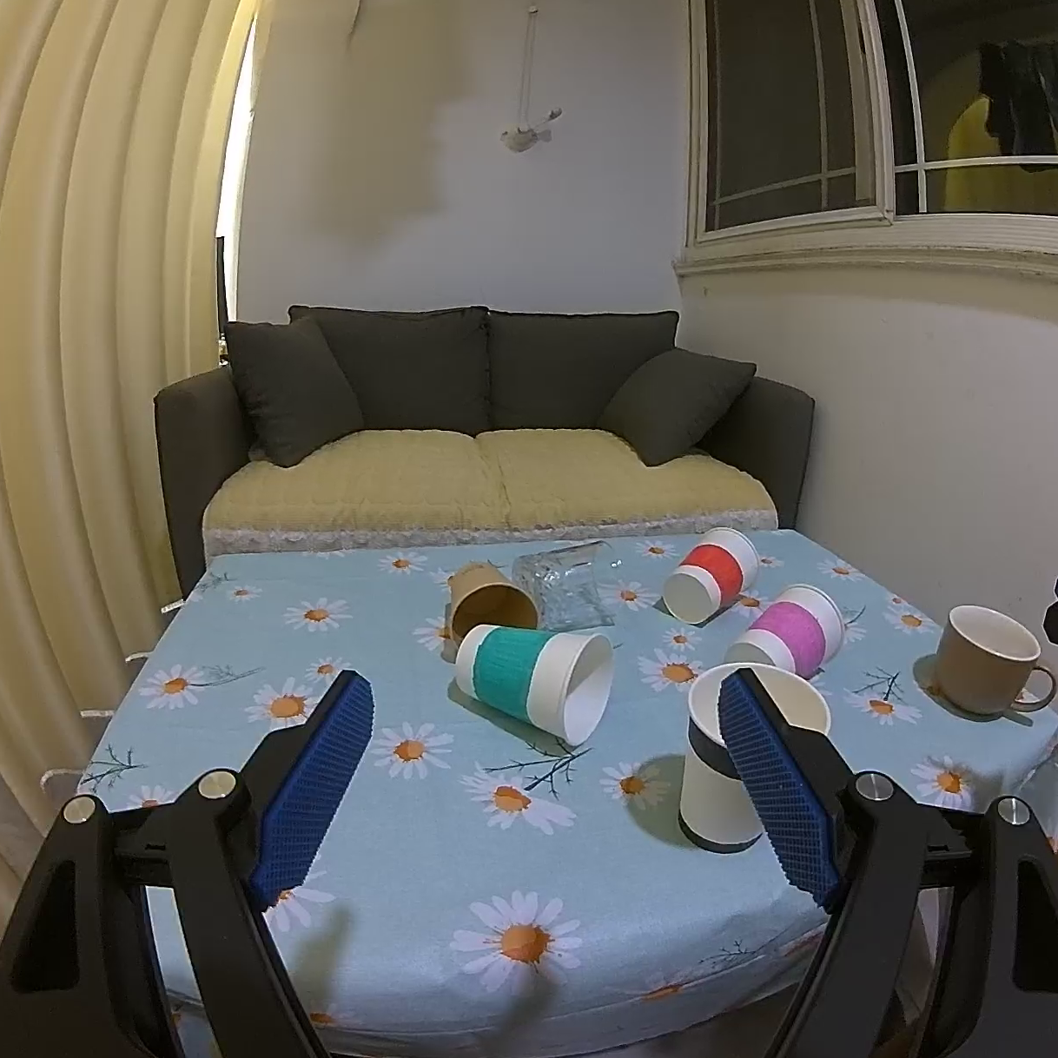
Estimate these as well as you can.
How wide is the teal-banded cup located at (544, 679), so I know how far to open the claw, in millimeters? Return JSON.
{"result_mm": 59}

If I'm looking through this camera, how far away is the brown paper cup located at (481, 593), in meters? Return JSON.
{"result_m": 0.416}

